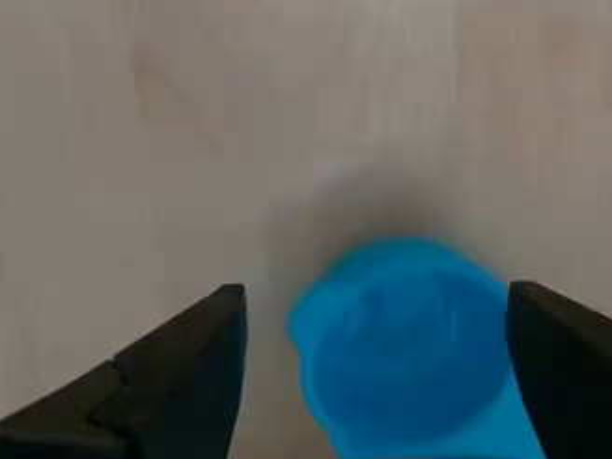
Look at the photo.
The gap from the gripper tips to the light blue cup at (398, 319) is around 9.6 cm.
